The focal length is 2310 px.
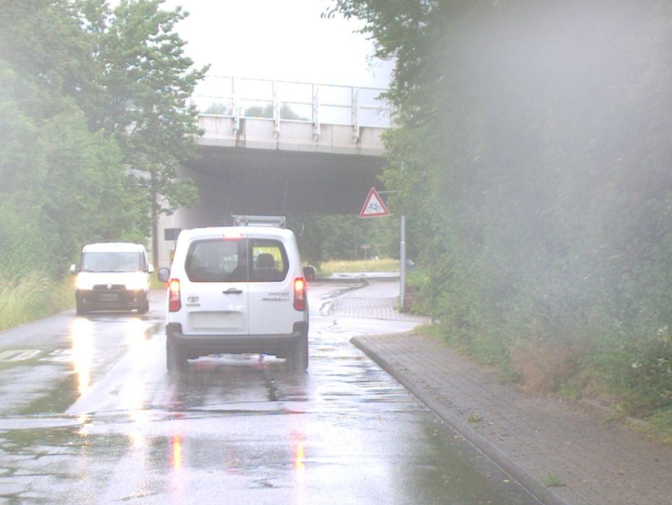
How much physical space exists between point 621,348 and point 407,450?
40.4 metres

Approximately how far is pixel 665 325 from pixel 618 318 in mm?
1572

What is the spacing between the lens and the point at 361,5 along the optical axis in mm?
22144

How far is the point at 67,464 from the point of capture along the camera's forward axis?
656 inches

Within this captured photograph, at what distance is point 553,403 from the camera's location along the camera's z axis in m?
20.8

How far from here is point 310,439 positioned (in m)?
28.1

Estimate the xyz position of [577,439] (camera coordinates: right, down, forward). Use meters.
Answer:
(1.77, 1.36, 16.93)

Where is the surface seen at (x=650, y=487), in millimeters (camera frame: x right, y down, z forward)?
(1843, 1370, 13566)

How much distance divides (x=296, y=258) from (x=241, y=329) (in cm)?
109

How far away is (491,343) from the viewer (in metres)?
29.8

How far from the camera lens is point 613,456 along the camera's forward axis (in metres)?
15.7

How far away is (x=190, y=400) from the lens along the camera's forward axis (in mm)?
28027

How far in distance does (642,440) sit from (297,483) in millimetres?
11832

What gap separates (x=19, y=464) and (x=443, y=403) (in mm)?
6678

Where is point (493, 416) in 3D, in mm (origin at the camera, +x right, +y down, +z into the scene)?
(1314, 1351, 19263)

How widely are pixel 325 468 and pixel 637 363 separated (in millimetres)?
10654

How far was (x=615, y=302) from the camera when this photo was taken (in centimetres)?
2040

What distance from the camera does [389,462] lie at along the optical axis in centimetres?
5833
